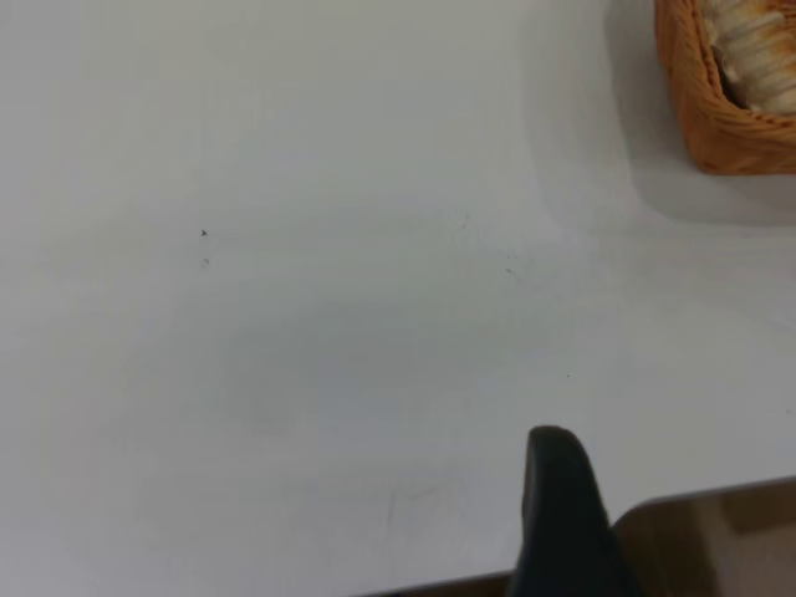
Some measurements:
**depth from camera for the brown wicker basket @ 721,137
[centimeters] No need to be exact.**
~45 centimeters

